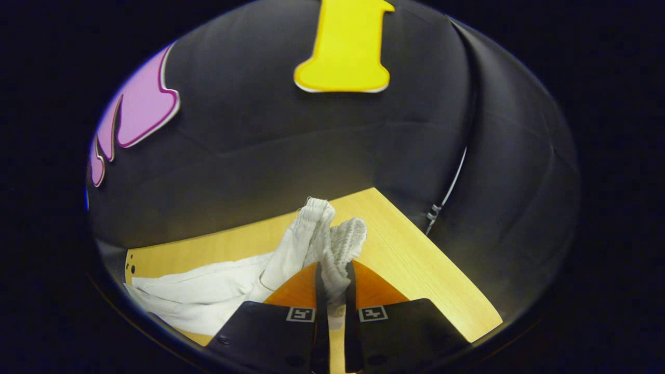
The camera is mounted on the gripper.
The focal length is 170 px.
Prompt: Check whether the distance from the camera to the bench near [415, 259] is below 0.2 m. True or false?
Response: false

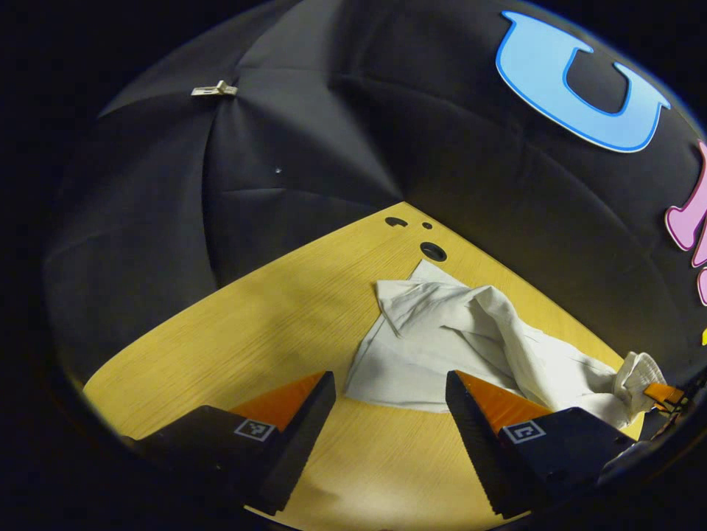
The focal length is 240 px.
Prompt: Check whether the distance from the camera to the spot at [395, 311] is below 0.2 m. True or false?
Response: false

